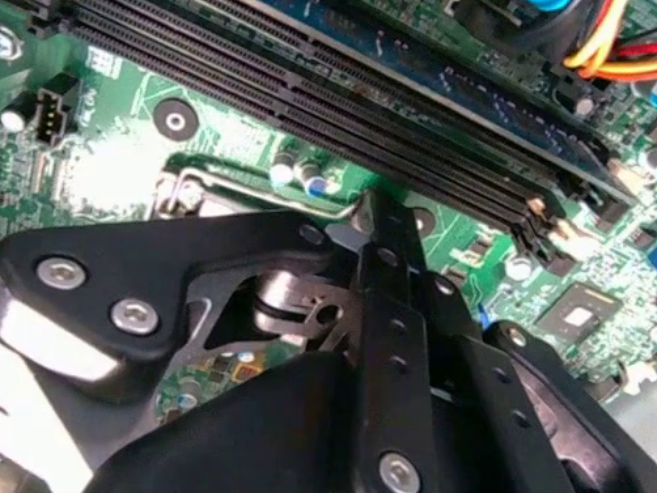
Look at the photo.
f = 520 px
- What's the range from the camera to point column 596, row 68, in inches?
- 3.9 inches
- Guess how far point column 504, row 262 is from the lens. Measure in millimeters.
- 166 millimeters
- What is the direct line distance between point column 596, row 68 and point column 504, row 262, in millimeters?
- 79 millimeters
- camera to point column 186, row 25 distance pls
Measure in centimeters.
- 12.1 centimeters
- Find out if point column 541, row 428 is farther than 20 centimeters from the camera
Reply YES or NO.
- NO
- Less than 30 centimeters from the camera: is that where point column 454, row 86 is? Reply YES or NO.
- YES
